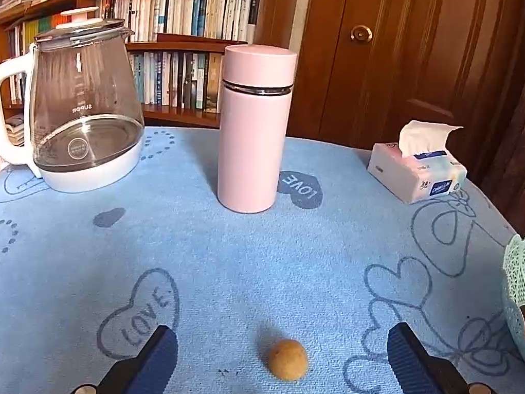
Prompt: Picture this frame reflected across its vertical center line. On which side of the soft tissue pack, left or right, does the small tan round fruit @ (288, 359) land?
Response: right

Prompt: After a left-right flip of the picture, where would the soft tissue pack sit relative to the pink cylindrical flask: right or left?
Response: left

